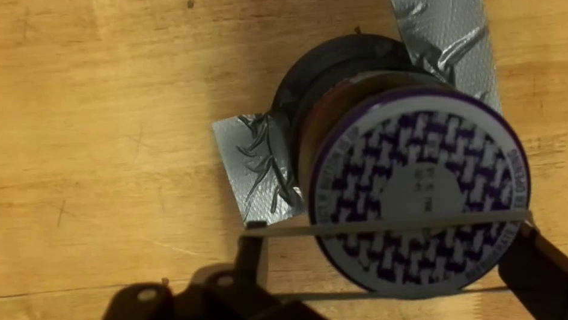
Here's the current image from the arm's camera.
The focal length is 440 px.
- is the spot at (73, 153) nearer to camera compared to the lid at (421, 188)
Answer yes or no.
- No.
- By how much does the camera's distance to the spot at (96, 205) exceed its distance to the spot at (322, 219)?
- By about 139 mm.
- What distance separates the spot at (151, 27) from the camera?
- 248 mm, roughly.
